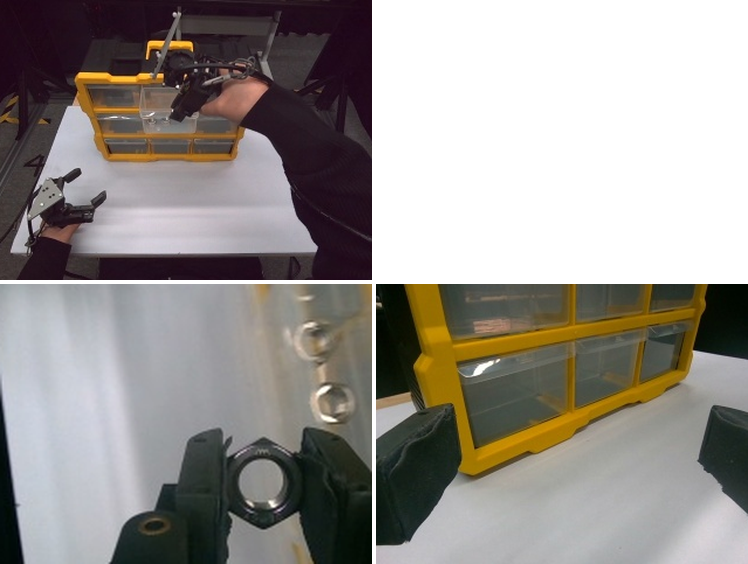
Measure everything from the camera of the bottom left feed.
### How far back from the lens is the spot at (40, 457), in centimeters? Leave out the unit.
40.4

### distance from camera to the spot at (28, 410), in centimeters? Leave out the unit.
40.8

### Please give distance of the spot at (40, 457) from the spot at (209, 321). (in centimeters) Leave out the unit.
22.2

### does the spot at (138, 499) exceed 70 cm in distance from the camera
No

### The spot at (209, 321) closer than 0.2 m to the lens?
No

